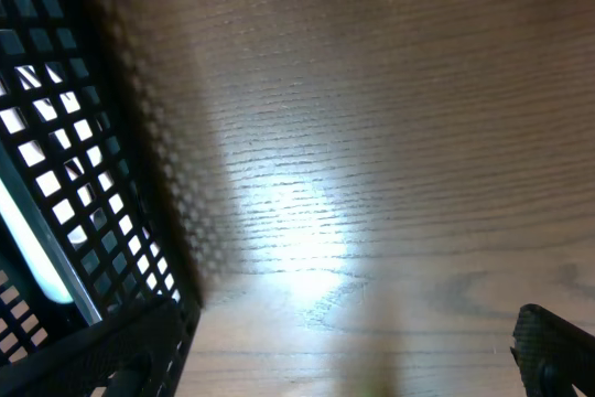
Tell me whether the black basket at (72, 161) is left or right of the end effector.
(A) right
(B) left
B
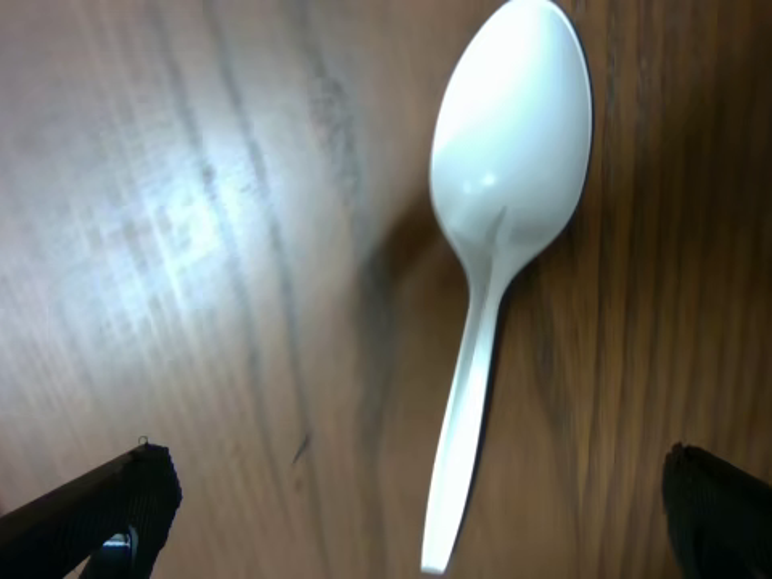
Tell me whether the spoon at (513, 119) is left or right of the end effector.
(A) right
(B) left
A
